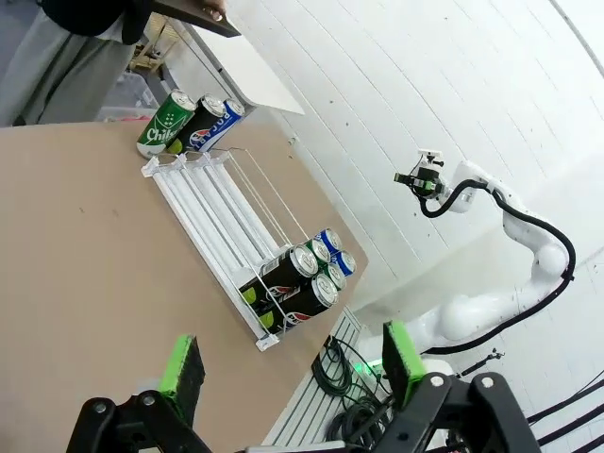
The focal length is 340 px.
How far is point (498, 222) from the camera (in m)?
1.748
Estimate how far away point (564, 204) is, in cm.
154.1
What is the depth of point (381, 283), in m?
2.111
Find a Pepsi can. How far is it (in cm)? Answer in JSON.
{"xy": [343, 259], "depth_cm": 65.2}
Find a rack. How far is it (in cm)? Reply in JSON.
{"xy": [236, 243], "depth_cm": 65.2}
